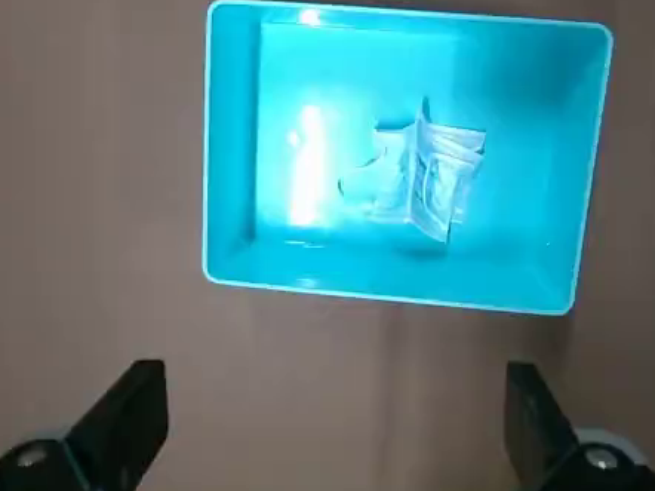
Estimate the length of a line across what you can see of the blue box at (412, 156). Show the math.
Physical size: about 32.7 cm
Endpoints: (205, 140), (591, 170)
Size in pixels = sqrt((591 - 205)^2 + (170 - 140)^2) = 387 px
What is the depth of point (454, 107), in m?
0.564
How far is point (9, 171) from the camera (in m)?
0.609
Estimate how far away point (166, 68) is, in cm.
57.6
